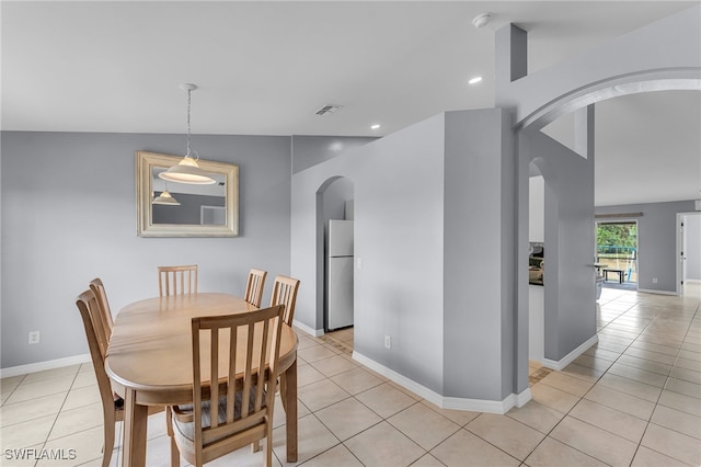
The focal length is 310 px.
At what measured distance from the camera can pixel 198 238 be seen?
13.1 ft

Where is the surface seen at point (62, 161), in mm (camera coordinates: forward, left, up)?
(3342, 3101, 774)

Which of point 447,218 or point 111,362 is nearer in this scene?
point 111,362

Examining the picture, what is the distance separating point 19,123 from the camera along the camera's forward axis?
3.06m

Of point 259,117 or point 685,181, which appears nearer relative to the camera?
point 259,117

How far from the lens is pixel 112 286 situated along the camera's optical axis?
351 cm

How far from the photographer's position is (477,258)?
7.71ft

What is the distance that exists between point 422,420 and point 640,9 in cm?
311

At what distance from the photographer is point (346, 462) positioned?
1.86 meters

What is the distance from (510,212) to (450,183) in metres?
0.50

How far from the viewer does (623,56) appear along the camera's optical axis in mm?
1724

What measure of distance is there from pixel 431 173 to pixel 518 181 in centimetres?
66

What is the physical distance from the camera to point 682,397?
2578mm

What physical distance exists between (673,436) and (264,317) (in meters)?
2.80

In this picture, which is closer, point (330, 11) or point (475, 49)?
point (330, 11)

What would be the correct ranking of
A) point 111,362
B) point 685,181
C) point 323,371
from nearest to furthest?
point 111,362 → point 323,371 → point 685,181

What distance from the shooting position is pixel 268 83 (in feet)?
9.14

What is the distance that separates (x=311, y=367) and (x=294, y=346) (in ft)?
5.30

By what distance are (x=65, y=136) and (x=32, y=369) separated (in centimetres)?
246

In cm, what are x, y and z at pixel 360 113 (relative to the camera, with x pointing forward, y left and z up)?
(373, -13, 145)

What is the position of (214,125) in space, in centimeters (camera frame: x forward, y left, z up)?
(374, 165, 130)

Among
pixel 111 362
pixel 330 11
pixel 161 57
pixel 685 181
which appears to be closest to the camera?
pixel 111 362

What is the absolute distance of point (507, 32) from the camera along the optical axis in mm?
2230
